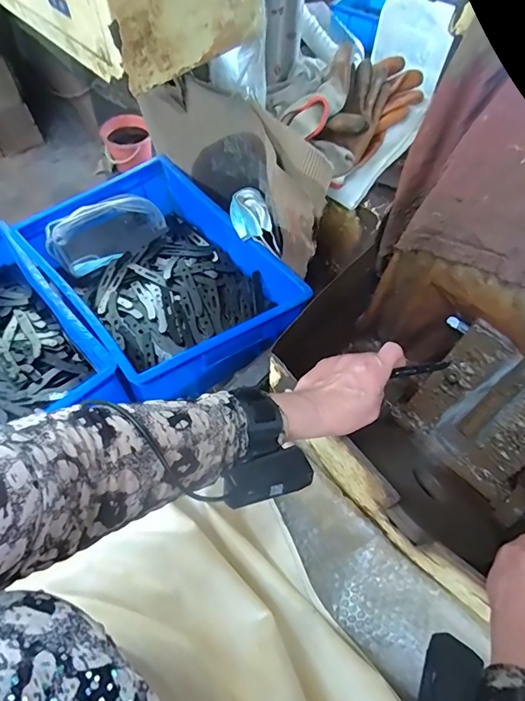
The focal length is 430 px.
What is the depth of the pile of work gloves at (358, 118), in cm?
59.6
